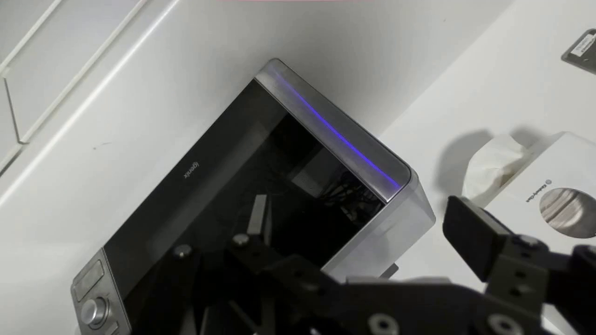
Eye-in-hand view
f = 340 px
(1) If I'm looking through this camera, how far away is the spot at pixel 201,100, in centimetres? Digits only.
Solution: 42.2
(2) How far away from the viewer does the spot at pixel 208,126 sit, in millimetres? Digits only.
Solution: 456
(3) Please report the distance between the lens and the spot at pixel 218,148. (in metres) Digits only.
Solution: 0.428
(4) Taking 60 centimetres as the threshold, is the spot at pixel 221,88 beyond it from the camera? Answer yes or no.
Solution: no
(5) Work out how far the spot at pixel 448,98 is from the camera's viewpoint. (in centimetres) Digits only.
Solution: 73.6
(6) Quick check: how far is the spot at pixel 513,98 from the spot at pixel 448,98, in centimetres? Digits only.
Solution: 11.9
